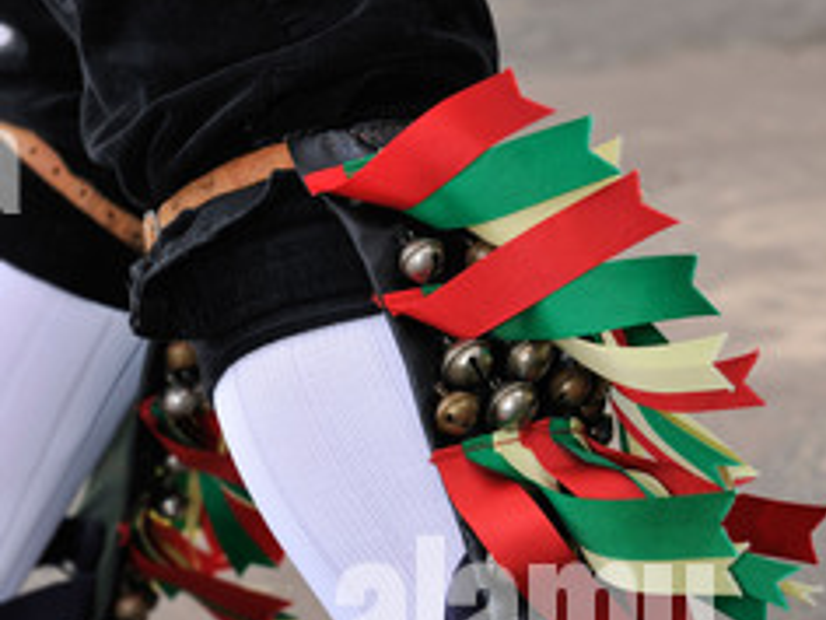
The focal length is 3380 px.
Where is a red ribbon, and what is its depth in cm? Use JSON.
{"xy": [537, 260], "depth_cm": 123.5}
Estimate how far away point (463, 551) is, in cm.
126.8
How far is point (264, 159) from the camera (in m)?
1.24
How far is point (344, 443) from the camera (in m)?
1.27
